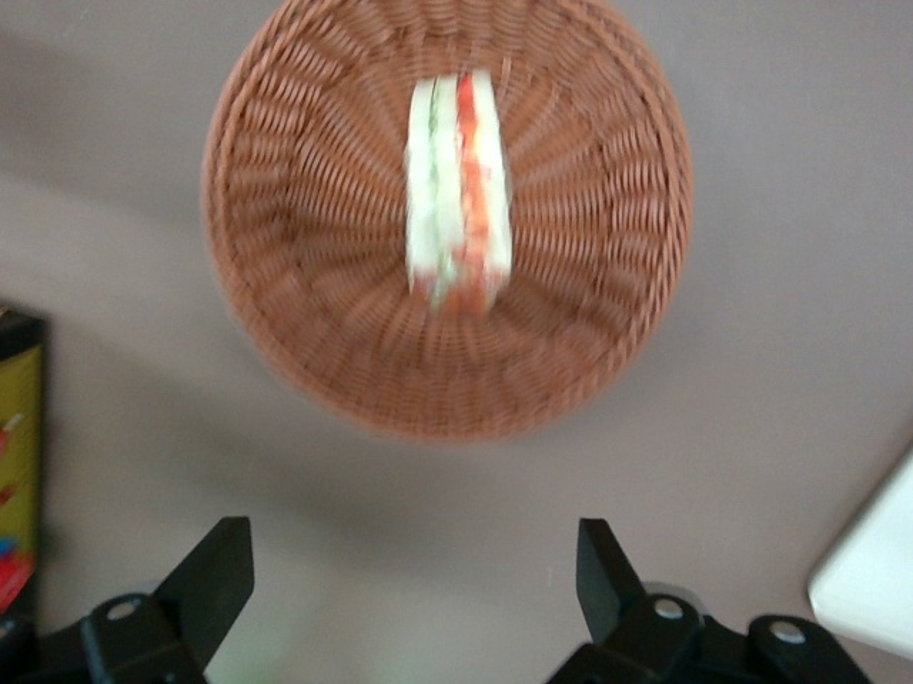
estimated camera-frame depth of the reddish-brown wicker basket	15.1 inches
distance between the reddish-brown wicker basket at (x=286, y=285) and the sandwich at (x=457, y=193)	6.4 inches
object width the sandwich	2.0 inches
